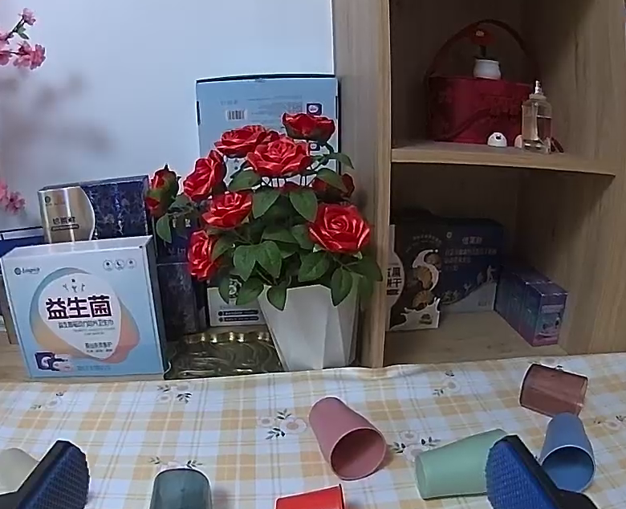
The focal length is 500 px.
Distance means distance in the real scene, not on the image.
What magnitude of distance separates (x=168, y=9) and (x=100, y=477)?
2.881 ft

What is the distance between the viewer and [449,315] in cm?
105.6

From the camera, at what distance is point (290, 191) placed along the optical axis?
62.0 centimetres

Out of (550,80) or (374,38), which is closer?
(374,38)

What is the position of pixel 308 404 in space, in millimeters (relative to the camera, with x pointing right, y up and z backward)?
(-5, -216, -692)

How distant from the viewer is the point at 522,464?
3.76 inches

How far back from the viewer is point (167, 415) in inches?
25.99

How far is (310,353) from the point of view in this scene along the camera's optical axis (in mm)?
767

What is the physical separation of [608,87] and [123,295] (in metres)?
0.899

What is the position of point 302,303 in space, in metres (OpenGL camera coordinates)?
(-0.015, -0.071, -0.719)

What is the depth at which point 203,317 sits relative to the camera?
983 mm

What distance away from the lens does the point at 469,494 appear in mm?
496

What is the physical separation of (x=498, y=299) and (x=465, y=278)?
10.2 cm

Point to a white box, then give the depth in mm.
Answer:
(85, 307), 771 mm

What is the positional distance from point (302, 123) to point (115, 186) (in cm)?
37.5

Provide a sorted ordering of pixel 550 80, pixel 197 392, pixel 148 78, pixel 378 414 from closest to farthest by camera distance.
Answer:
pixel 378 414 → pixel 197 392 → pixel 550 80 → pixel 148 78

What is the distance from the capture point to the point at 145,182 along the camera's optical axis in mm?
841

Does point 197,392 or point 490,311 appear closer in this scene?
point 197,392

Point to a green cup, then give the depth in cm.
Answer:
(457, 475), 48.1 cm

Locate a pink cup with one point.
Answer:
[346,437]
